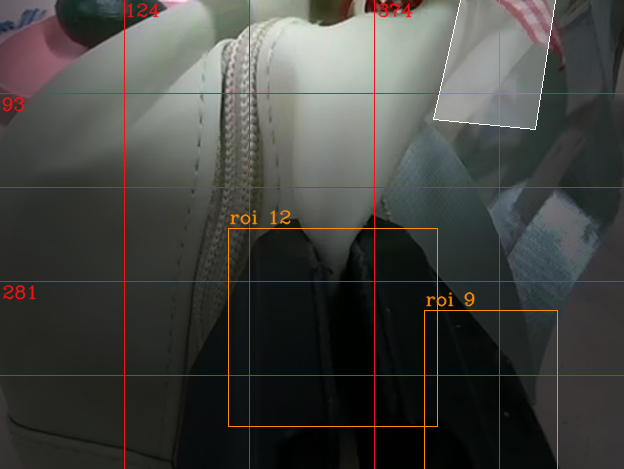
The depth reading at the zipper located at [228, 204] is 107mm.
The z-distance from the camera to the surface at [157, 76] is 118mm.
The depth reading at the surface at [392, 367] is 64mm.
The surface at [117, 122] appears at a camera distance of 112mm.
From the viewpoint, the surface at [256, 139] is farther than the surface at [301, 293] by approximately 35mm.
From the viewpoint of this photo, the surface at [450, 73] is 117mm away.
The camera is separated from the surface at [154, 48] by 121mm.
